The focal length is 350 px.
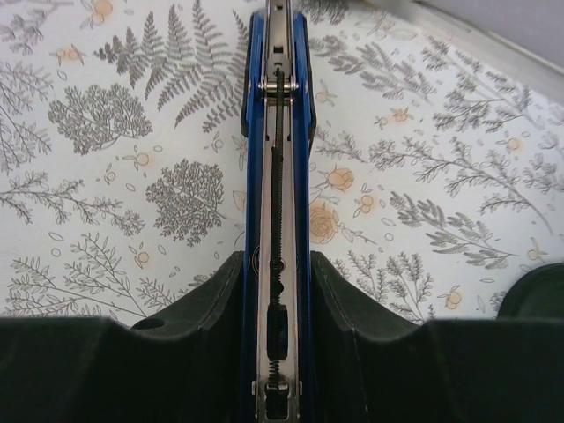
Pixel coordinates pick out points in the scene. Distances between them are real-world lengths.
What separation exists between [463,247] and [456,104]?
0.374ft

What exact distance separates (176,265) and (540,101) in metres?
0.318

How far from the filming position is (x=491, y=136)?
276 mm

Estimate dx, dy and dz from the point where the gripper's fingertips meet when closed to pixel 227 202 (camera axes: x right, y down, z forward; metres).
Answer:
(-0.039, -0.029, 0.109)

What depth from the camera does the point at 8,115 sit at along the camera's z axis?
251mm

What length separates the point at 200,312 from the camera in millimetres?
82

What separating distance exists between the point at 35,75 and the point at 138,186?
11.4 centimetres

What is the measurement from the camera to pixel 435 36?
28.0 centimetres

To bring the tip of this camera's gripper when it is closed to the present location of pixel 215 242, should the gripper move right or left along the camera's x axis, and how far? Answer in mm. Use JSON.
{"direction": "left", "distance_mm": 48}

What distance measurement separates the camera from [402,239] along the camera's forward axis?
0.869 ft

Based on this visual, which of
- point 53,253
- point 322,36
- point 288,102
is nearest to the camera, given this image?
point 288,102

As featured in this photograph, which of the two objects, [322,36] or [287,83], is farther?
[322,36]

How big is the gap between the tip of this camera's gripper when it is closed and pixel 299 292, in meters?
0.053

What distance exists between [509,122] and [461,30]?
8.8 cm

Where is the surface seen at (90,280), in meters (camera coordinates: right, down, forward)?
(-0.138, 0.047, 0.247)

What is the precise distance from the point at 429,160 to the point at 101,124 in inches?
9.91

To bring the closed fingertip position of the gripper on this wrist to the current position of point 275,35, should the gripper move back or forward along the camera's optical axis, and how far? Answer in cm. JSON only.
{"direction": "forward", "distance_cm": 1.8}

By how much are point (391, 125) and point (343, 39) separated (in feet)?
0.259

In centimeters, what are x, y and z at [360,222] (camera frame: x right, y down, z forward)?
(6.0, 0.5, 26.4)

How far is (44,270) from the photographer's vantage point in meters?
0.246

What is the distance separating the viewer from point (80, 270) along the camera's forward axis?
24.7 centimetres

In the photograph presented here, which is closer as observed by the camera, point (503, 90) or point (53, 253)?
point (53, 253)

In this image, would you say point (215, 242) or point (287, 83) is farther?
point (215, 242)

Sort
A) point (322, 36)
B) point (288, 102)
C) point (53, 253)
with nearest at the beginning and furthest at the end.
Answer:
1. point (288, 102)
2. point (53, 253)
3. point (322, 36)

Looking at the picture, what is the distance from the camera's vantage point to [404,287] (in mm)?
262

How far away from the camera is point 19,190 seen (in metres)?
0.248

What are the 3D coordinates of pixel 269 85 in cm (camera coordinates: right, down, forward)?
(-0.6, -5.5, 14.8)
